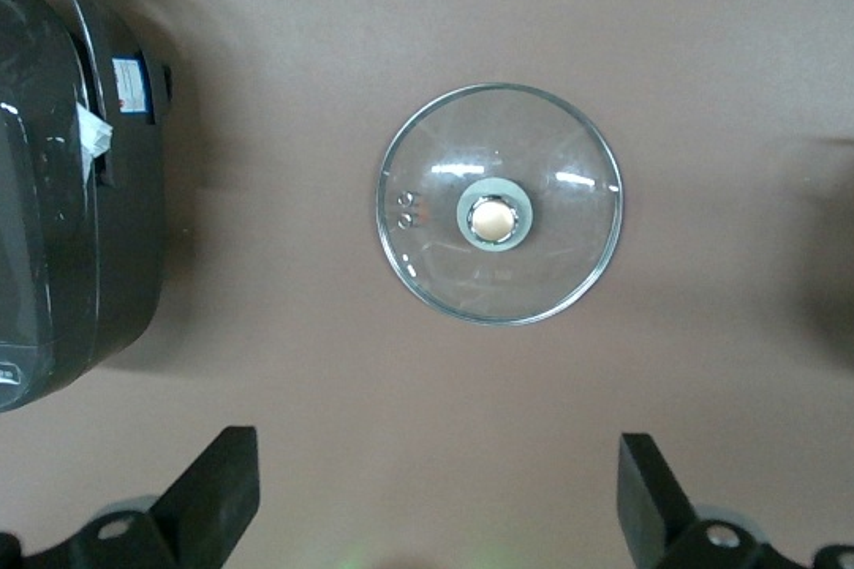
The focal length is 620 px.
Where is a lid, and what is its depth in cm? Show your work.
Pixel: (498, 184)
Edges: (377, 203), (622, 203)
Size in the image = 622 - 377 = 245 px
Actual size ~ 24.2 cm
Depth = focal length * actual size / size in the image = 620 * 24.2 / 245 = 61.2 cm
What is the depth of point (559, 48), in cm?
57.1
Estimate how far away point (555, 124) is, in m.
0.585
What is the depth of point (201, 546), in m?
0.120
